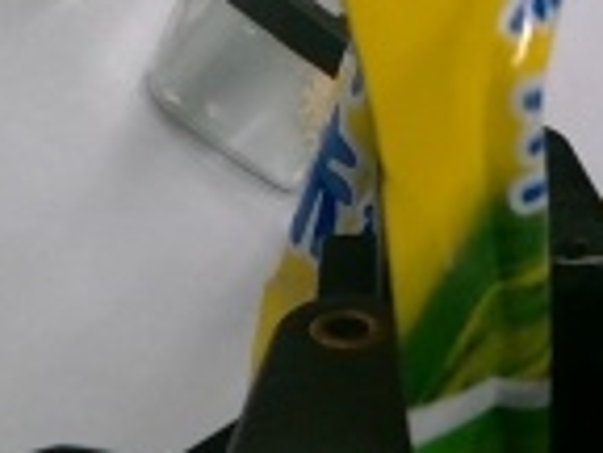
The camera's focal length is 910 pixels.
**Question:** What distance is the jar located at <244, 73> from the camera at?
**Answer:** 12.3 inches.

**Question:** From this vantage point, how far off is the point at <43, 413>?
**Answer:** 10.0 inches.

**Question:** In this picture, how far from the camera is the point at <115, 417>?
**Answer:** 10.3 inches.

**Question:** For this image, determine the depth of the point at <136, 392>.
**Answer:** 10.5 inches.

**Question:** Compute the depth of the point at <278, 119> in camera coordinates.
**Answer:** 12.5 inches.

